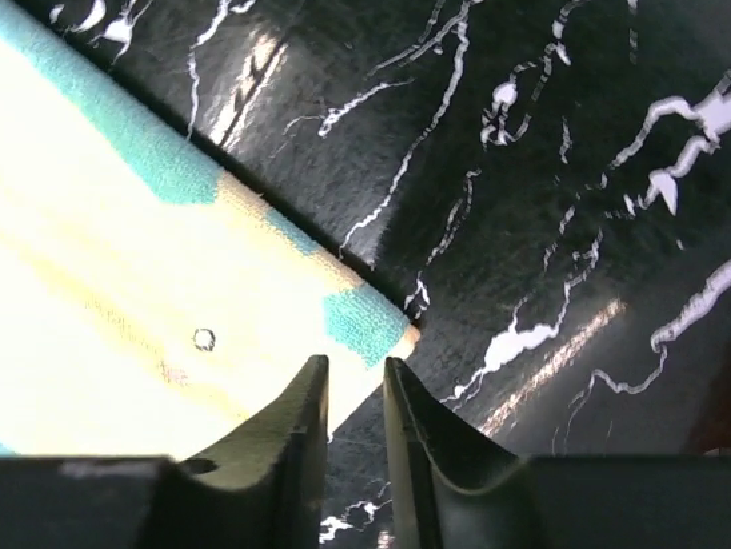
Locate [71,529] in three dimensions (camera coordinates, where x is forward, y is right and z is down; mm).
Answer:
(31, -18, 15)

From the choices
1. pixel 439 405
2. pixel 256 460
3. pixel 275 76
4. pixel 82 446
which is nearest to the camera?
pixel 256 460

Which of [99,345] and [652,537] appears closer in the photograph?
[652,537]

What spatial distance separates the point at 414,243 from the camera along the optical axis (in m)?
0.183

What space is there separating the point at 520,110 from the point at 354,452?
0.478 feet

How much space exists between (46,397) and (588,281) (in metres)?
0.234

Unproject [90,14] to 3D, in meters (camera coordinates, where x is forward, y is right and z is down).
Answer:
(0.180, -0.094, -0.089)

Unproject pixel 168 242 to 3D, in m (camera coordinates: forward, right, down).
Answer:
(0.196, -0.074, -0.012)

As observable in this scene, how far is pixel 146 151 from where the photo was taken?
0.604ft

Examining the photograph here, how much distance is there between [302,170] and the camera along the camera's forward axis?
0.601 feet

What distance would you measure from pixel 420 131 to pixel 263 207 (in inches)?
2.36

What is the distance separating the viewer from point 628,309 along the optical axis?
0.577 ft

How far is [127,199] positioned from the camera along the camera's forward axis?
0.626 ft

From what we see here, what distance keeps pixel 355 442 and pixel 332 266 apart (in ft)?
0.256

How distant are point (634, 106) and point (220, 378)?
173mm

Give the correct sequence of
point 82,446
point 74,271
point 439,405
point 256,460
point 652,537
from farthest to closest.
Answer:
point 82,446 → point 74,271 → point 439,405 → point 256,460 → point 652,537

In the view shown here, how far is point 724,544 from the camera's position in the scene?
3.0 centimetres

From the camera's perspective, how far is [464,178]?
0.173m

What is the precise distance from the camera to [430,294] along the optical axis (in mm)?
188

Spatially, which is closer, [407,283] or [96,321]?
[407,283]

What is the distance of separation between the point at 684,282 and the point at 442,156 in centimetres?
8.9

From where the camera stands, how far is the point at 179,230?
0.193 m

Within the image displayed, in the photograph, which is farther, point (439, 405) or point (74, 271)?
point (74, 271)
